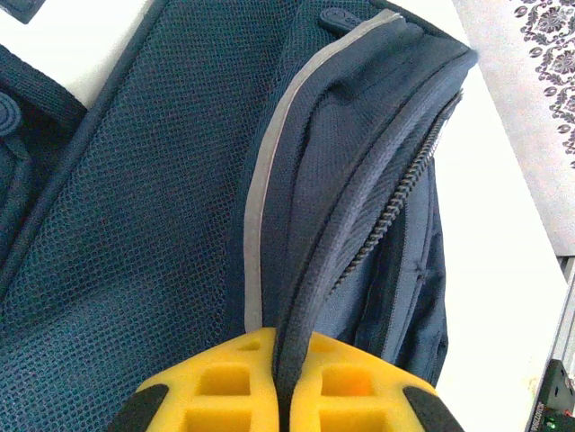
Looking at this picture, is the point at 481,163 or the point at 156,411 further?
the point at 481,163

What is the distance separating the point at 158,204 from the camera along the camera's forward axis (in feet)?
0.442

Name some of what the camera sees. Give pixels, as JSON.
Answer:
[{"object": "zipper", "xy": [404, 193]}, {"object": "backpack", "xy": [136, 226]}]

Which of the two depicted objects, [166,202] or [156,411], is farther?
[166,202]

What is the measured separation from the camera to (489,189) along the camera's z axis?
0.439 metres

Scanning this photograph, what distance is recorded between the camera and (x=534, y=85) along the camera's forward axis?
511mm

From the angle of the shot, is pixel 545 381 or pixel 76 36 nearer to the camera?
pixel 76 36

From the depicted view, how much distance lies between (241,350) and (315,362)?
17 millimetres

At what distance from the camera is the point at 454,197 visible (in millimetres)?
385

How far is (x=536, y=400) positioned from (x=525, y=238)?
204 millimetres

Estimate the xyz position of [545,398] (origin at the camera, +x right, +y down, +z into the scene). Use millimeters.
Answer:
(327, 221, 432)

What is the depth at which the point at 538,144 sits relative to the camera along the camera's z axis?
1.789 ft

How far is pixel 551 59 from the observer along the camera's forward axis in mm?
486

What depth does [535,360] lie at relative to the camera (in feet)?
1.462

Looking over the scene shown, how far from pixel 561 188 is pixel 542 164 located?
49mm

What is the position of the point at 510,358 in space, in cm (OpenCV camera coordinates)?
(26.7, 16.2, 40.7)

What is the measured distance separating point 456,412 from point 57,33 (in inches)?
16.54

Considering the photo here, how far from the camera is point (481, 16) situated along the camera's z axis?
51.1cm
